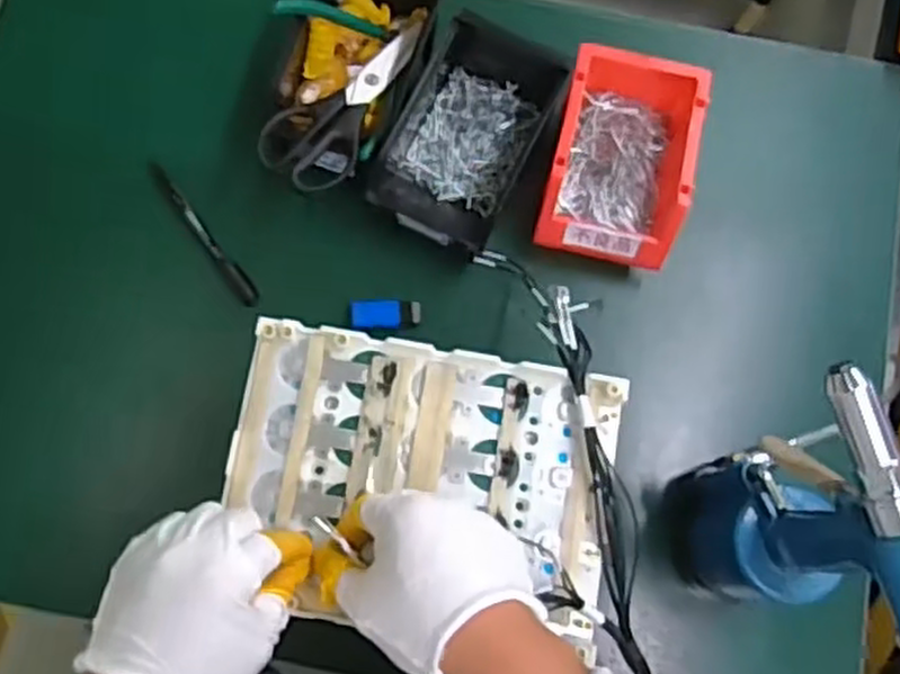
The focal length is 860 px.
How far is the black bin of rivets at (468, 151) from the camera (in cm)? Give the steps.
Endpoints: (518, 37), (413, 232)
Actual span ≈ 18.7 cm
Apparent span = √((518 − 413)² + (232 − 37)²) = 221 px
Depth = focal length × actual span ÷ apparent span = 860 × 18.7 ÷ 221 = 72.8 cm
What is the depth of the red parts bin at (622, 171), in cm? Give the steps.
Endpoints: (649, 55), (601, 261)
Actual span ≈ 17.1 cm
Apparent span = √((649 − 601)² + (261 − 55)²) = 212 px
Depth = focal length × actual span ÷ apparent span = 860 × 17.1 ÷ 212 = 69.4 cm
